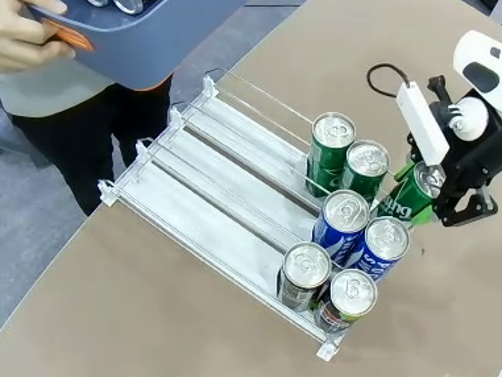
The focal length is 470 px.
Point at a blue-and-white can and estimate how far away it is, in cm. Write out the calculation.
Position in the image: (344, 215)
Edge pixels: (321, 214), (360, 235)
Apparent size = sqrt((360 - 321)^2 + (235 - 214)^2) = 44 px
True size: about 4.8 cm
Distance from the camera = focal length * true size / apparent size = 470 * 4.8 / 44 = 51.3 cm
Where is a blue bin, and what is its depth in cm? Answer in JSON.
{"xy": [137, 50], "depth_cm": 40.2}
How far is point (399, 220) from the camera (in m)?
0.52
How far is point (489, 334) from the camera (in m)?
0.64
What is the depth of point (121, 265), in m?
0.59
